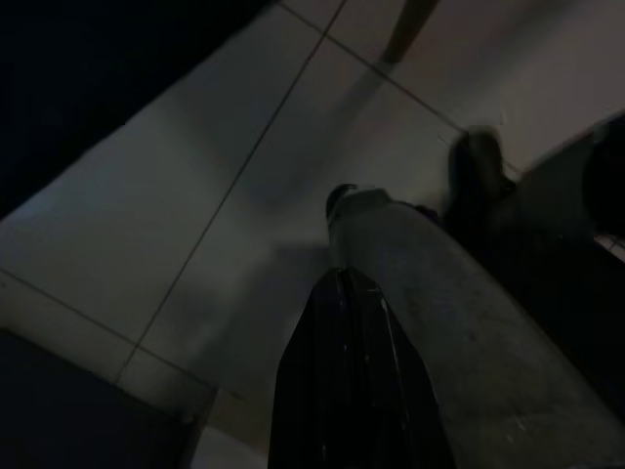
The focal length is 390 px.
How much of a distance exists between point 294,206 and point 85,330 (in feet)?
1.331

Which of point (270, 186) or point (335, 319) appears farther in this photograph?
point (270, 186)

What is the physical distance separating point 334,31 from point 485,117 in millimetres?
269

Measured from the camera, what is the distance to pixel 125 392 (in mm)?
656

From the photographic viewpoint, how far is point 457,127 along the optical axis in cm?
61.5

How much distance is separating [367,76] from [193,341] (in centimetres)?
51.6

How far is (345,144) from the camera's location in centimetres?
61.4

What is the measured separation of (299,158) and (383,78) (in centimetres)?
17.5

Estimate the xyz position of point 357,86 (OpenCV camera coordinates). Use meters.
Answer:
(0.071, -0.226, 0.593)

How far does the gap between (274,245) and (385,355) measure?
0.575m

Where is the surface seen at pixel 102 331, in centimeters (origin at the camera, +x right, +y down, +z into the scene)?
(-35.1, 16.1, 65.6)

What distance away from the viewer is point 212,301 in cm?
66.3

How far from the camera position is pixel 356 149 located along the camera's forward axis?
2.024ft

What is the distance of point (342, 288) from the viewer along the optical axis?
3.65 inches

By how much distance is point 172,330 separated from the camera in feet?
2.187

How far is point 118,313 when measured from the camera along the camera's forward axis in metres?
0.652

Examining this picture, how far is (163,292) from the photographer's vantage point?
653 millimetres

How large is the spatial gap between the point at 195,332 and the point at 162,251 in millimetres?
150

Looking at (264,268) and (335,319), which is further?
(264,268)

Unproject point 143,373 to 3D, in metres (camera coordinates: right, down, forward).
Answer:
(-0.289, 0.237, 0.672)

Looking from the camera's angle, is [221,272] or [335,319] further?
[221,272]
